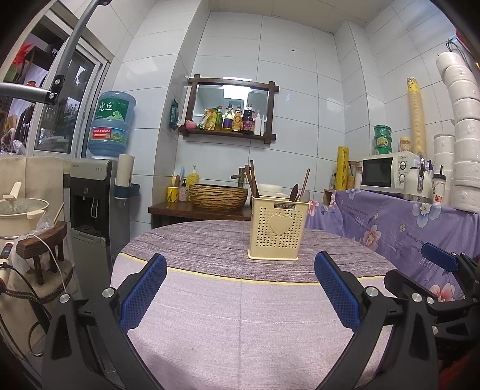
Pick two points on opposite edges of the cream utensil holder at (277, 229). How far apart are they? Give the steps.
Actual size ≈ 13.3 cm
Edges: (250, 227), (303, 232)
Size in pixels = √((303 - 250)² + (232 - 227)²) = 53 px
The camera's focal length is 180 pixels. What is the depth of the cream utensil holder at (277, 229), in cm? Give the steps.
Depth = focal length · actual size / size in pixels = 180 · 13.3 / 53 = 45.2 cm
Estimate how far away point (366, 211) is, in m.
0.906
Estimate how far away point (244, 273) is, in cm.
36.7
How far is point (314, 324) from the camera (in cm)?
20.7
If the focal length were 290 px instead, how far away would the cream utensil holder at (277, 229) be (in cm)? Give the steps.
Depth = focal length · actual size / size in pixels = 290 · 13.3 / 53 = 72.8 cm
